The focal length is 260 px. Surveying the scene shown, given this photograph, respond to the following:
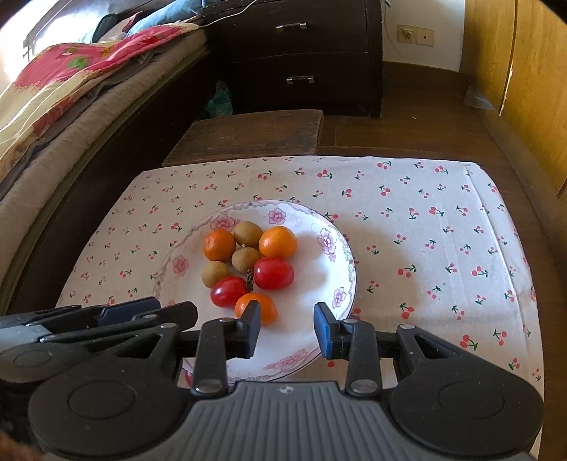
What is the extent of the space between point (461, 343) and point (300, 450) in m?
0.212

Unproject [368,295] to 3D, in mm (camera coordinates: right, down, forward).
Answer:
(74, 45, 228)

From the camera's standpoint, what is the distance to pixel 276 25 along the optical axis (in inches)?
23.74

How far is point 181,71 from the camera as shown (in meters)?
0.582

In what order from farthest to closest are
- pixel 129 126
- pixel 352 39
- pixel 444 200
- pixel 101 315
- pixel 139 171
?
pixel 352 39 > pixel 139 171 > pixel 129 126 > pixel 444 200 > pixel 101 315

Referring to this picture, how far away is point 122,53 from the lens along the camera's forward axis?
373mm

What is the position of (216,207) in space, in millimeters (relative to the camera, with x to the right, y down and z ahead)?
(-92, -50, 335)

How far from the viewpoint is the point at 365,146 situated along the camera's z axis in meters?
0.755

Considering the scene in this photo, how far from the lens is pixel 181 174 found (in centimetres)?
39.1

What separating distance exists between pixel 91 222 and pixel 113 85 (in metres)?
0.294

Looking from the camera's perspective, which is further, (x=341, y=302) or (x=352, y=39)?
(x=352, y=39)

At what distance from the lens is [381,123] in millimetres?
821

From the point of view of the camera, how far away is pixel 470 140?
729mm

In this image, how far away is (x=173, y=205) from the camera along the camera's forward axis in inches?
13.82

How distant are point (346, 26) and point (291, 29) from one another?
6.67 inches

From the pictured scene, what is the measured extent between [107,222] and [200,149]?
0.672ft

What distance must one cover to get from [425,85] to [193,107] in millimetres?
1038

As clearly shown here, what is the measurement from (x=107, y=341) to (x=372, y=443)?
10.5cm

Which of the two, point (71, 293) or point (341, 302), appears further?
point (71, 293)

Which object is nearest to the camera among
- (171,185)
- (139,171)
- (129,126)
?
(171,185)

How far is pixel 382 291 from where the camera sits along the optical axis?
22.8 centimetres

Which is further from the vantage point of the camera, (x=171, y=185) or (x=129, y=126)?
(x=129, y=126)

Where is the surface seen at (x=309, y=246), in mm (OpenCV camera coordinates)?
(23, 0, 256)
